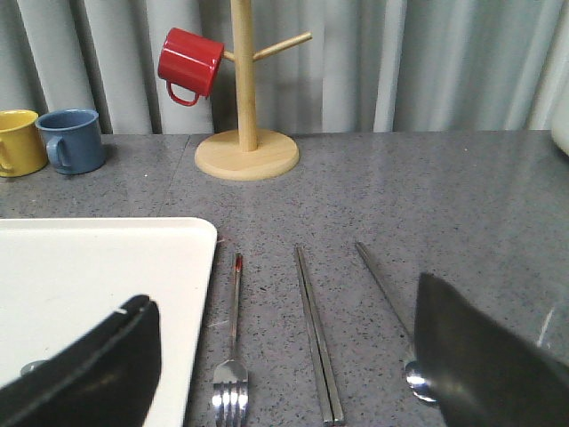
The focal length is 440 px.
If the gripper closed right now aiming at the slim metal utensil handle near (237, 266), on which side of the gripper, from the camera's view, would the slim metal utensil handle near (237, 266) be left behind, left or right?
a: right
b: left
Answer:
b
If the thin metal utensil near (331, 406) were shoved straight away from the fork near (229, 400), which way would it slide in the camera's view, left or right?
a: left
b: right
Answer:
b
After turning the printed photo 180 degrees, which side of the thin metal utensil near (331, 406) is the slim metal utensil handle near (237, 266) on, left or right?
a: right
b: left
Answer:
a
